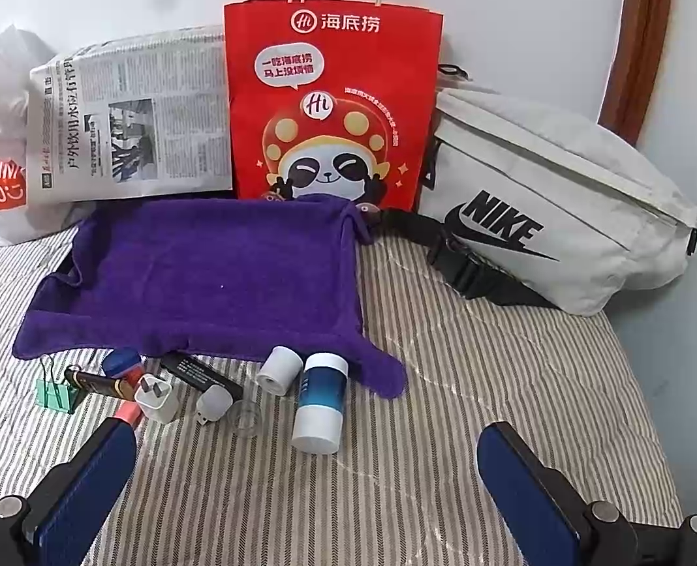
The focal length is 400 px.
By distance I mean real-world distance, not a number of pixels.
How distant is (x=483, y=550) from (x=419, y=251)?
0.341 metres

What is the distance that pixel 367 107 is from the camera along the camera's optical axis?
415 mm

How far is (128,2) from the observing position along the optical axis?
1.234 ft

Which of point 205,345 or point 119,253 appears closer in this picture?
point 205,345

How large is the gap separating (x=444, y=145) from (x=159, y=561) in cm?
49.1

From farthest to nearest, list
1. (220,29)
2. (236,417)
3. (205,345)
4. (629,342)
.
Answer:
(629,342)
(220,29)
(205,345)
(236,417)

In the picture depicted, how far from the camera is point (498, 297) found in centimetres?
42.6

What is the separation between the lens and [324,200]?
473 mm

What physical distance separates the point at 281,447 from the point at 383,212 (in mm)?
309

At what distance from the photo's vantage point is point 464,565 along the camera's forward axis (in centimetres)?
22.7

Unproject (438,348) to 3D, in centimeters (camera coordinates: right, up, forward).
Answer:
(8.6, -6.2, 37.5)

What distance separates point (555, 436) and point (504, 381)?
73mm

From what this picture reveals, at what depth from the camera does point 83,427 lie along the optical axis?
27.4cm

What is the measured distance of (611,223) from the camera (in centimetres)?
34.1

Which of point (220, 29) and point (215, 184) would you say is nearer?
point (220, 29)

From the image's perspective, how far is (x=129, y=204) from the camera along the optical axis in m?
0.457

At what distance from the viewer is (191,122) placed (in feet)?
1.375

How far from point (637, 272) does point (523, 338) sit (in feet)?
0.491

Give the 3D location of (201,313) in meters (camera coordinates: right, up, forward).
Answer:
(-0.144, -0.030, 0.376)

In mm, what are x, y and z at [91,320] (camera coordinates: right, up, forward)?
(-238, -32, 317)

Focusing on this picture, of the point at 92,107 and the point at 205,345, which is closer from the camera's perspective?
the point at 205,345

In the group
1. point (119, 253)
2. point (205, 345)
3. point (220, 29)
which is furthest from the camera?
point (119, 253)

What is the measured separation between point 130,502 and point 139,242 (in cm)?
32.2
